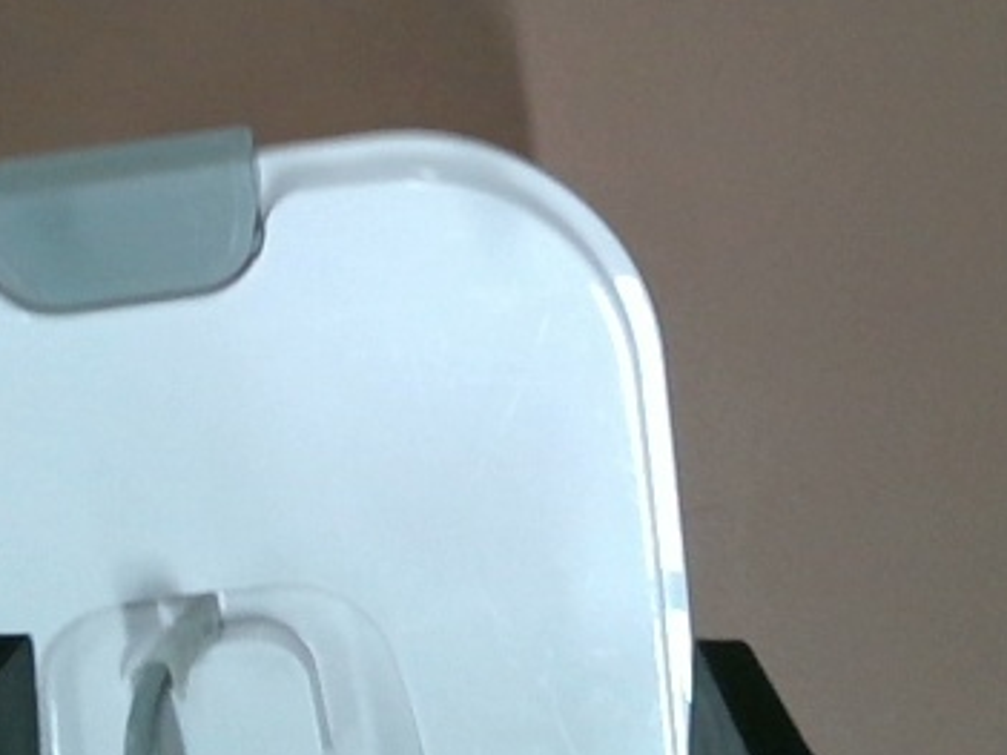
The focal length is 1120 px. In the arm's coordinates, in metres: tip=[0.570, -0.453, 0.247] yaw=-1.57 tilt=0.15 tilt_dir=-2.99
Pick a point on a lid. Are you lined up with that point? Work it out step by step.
Lid: pixel (314, 483)
Where the gripper would land: (378, 445)
Gap right in the image ≈ -0.016 m
Gap up in the image ≈ -0.010 m
Image right, in the arm's axes = (cos(yaw), sin(yaw)) = (cos(-1.57), sin(-1.57)) = (0.001, -1.000)
Image up, in the arm's axes = (-sin(yaw), cos(yaw)) = (1.000, 0.001)
Move = gap right × image right + gap up × image up = -0.016 × (0.001, -1.000) + (-0.010) × (1.000, 0.001) = (-0.010, 0.016) m
Goal = tip + move = (0.570, -0.453) + (-0.010, 0.016) = (0.560, -0.437) m
Distance to move = √((-0.010)² + 0.016²) = 0.019 m
Lined up (within 0.02 m)? 0.019 < 0.02, so yes
